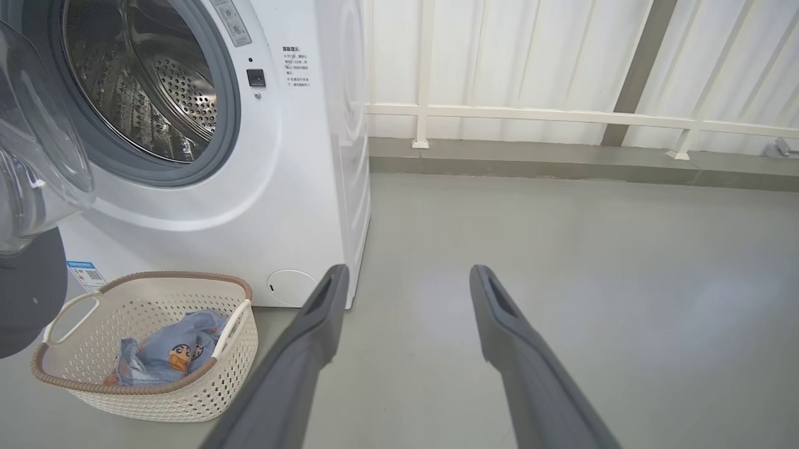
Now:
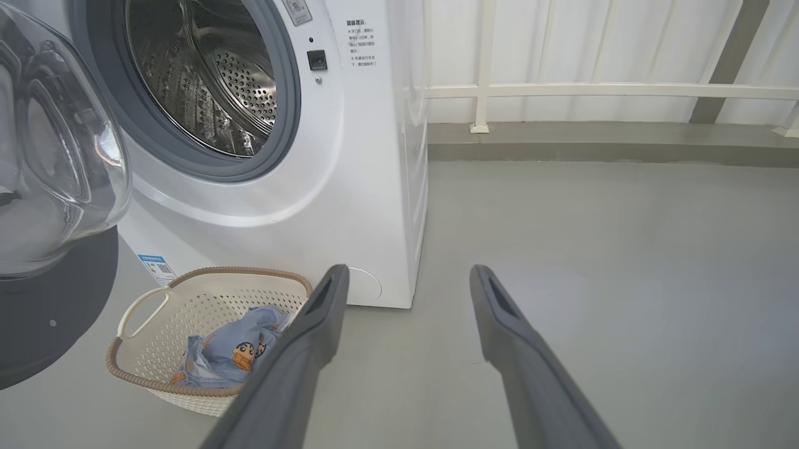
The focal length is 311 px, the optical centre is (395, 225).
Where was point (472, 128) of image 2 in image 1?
[413, 144]
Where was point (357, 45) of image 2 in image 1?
[293, 68]
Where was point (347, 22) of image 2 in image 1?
[283, 48]
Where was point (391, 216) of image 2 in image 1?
[327, 221]
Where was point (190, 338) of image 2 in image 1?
[123, 341]
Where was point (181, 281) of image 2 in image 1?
[114, 286]
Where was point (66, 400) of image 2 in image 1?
out of view
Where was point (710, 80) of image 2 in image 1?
[614, 109]
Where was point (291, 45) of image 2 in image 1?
[231, 63]
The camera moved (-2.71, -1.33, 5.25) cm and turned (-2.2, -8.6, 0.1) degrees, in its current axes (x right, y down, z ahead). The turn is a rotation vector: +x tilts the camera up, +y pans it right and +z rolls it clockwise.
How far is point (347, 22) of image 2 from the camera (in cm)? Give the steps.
Match in image 1: (283, 48)
Lens distortion: small
Without the rotation = (283, 48) rotated by (2.2, 8.6, -0.1) degrees = (331, 40)
Disparity in y = 40 − 22 = 18 px
Pixels from centre = 40 − 225 = -185 px
Depth = (focal length × move down − pixels from centre × move ahead) ÷ disparity = (311 × (-1.33) − (-185) × 5.25) ÷ 18 = (-413.63 − (-971.25)) ÷ 18 = 557.62 ÷ 18 = 31.0 cm
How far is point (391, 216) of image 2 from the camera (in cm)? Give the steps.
Match in image 1: (327, 221)
Lens distortion: small
Without the rotation = (327, 221) rotated by (2.2, 8.6, -0.1) degrees = (375, 209)
Disparity in x = 375 − 391 = -16 px
Pixels from centre = 375 − 395 = -20 px
Depth = (focal length × move right − pixels from centre × move ahead) ÷ disparity = (311 × (-2.71) − (-20) × 5.25) ÷ (-16) = (-842.81 − (-105)) ÷ (-16) = -737.81 ÷ (-16) = 46.1 cm
